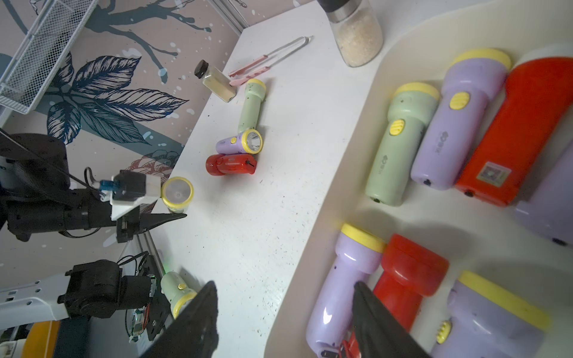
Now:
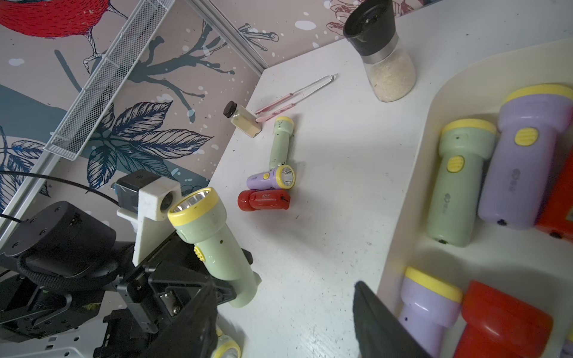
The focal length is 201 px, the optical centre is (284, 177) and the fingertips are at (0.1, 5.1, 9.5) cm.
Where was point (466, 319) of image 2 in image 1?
[383, 266]
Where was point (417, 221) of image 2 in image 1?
[359, 181]
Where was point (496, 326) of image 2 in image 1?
[403, 270]
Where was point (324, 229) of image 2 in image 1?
[283, 193]
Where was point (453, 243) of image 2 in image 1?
[386, 202]
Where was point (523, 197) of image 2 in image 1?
[446, 158]
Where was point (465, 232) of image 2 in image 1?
[397, 191]
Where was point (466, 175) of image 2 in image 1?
[405, 138]
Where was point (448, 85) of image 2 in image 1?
[398, 47]
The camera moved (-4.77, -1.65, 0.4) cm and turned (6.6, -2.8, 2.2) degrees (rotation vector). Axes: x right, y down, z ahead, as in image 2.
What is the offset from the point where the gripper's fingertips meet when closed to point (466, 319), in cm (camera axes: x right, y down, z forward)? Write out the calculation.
In image 1: (383, 266)
Lens distortion: small
Without the rotation = (383, 266) rotated by (-6.6, 2.8, -2.2) degrees = (406, 294)
Shift in x = 406 - 466 = -60 px
Pixels from centre = 406 - 284 = 122 px
Depth = (focal length · move right - pixels from centre · move ahead) / shift = (201 · (-4.77) - 122 · 0.4) / (-60) = (-958.77 - 48.8) / (-60) = -1007.57 / (-60) = 16.8 cm
Right of the camera ≈ 15.2 cm
Down from the camera ≈ 11.1 cm
Offset = (right, down, depth) - fingertips = (15.2, 11.1, 16.8) - (0.1, 5.1, 9.5) = (15.1, 6.0, 7.3) cm
If I closed now, would that point be between the fingertips? no
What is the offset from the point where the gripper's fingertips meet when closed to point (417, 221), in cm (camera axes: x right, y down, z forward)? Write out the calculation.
In image 1: (359, 181)
Lens distortion: small
Without the rotation = (359, 181) rotated by (-6.6, 2.8, -2.2) degrees = (372, 201)
Shift in x = 372 - 417 = -45 px
Pixels from centre = 372 - 284 = 88 px
Depth = (focal length · move right - pixels from centre · move ahead) / shift = (201 · (-4.77) - 88 · 0.4) / (-45) = (-958.77 - 35.2) / (-45) = -993.97 / (-45) = 22.1 cm
Right of the camera ≈ 14.6 cm
Down from the camera ≈ 4.5 cm
Offset = (right, down, depth) - fingertips = (14.6, 4.5, 22.1) - (0.1, 5.1, 9.5) = (14.5, -0.6, 12.6) cm
If I closed now, would that point be between the fingertips? no
